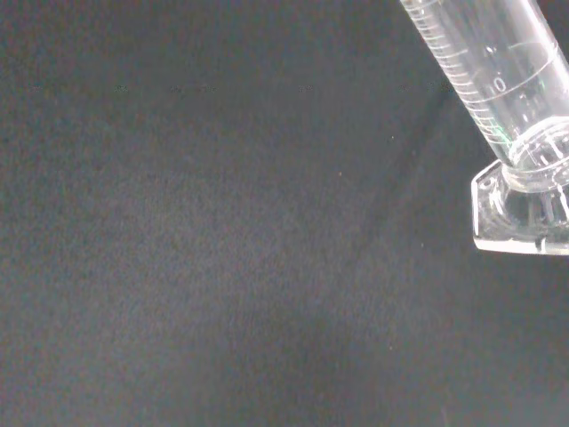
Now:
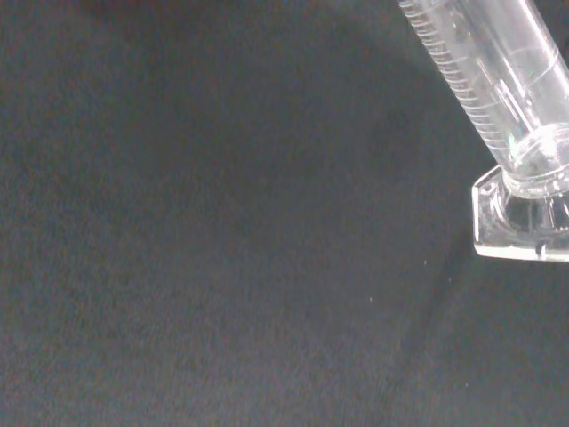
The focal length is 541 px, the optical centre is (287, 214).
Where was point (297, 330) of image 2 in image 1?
[271, 206]
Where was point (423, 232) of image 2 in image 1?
[392, 108]
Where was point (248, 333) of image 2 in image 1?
[225, 211]
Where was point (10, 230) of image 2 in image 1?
out of view
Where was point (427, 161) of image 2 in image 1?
[400, 34]
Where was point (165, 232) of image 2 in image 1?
[136, 116]
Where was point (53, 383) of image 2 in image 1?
[39, 266]
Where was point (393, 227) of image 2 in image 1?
[364, 103]
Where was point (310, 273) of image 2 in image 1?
[283, 152]
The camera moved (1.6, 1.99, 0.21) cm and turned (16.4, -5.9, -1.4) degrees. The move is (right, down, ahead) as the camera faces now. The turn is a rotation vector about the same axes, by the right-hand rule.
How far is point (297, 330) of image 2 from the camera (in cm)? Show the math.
Match in image 1: (271, 206)
Lens distortion: small
Without the rotation = (271, 206) rotated by (-16.4, 5.9, 1.4) degrees = (326, 365)
Parallax in y = 365 − 330 = 35 px
Pixels from centre = 365 − 214 = 151 px
Depth = (focal length × move down − pixels from centre × move ahead) / parallax = (541 × 1.99 − 151 × 0.21) / 35 = (1076.59 − 31.71) / 35 = 1044.88 / 35 = 29.9 cm
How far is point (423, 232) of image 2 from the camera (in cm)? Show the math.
Match in image 1: (392, 108)
Lens distortion: small
Without the rotation = (392, 108) rotated by (-16.4, 5.9, 1.4) degrees = (450, 267)
Parallax in y = 267 − 232 = 35 px
Pixels from centre = 267 − 214 = 53 px
Depth = (focal length × move down − pixels from centre × move ahead) / parallax = (541 × 1.99 − 53 × 0.21) / 35 = (1076.59 − 11.13) / 35 = 1065.46 / 35 = 30.4 cm
